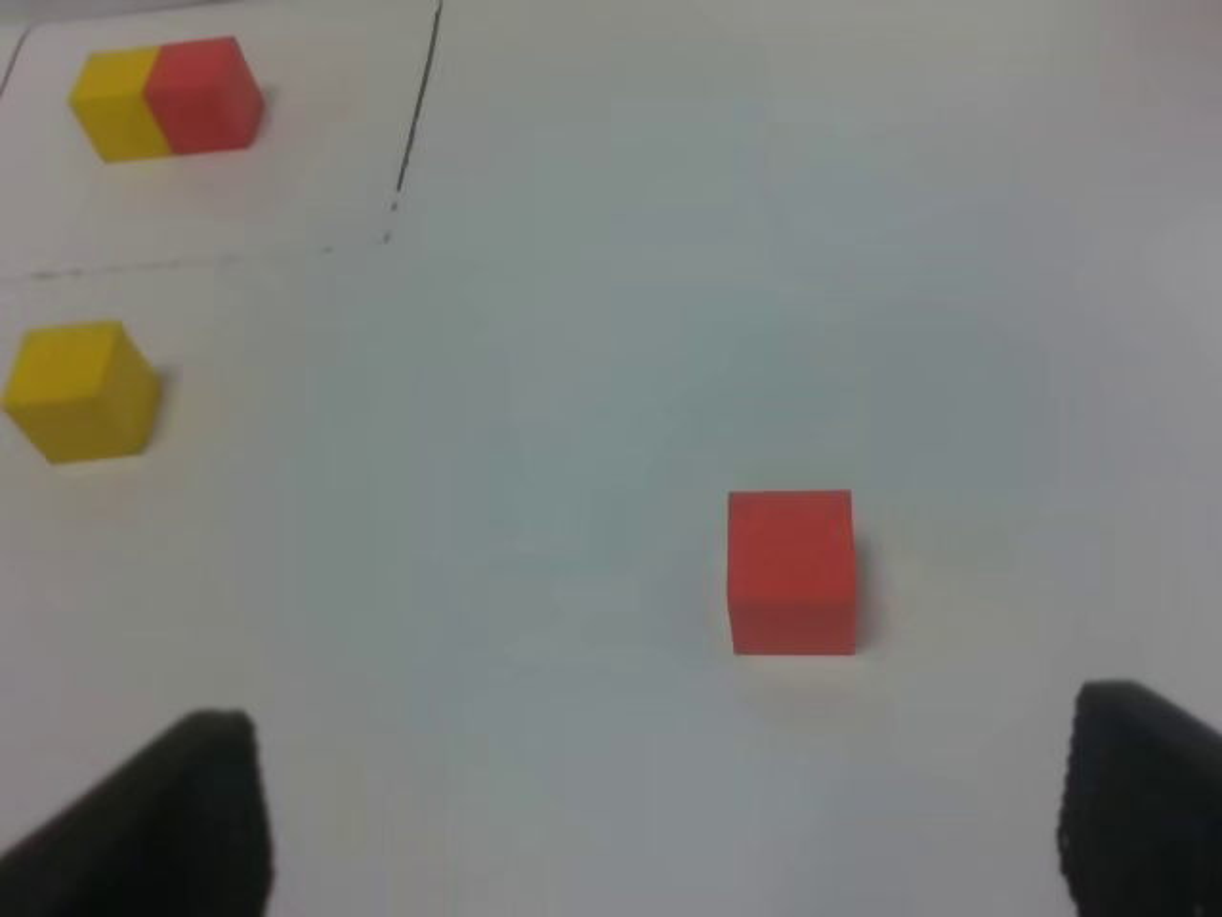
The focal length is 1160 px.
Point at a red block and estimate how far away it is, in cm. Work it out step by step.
Position in the image: (791, 583)
Opposite edges: (792, 491), (792, 654)
Size in pixels = 654 − 491 = 163 px
Physical size ≈ 5.3 cm
Distance = focal length × physical size ÷ size in pixels = 1160 × 5.3 ÷ 163 = 37.7 cm
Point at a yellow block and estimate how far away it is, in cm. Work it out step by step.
Position in the image: (83, 392)
Opposite edges: (74, 325), (89, 460)
Size in pixels = √((89 − 74)² + (460 − 325)²) = 136 px
Physical size ≈ 5.4 cm
Distance = focal length × physical size ÷ size in pixels = 1160 × 5.4 ÷ 136 = 46.1 cm
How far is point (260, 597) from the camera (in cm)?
42.8
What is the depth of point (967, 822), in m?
0.35
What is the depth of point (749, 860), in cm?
34.9
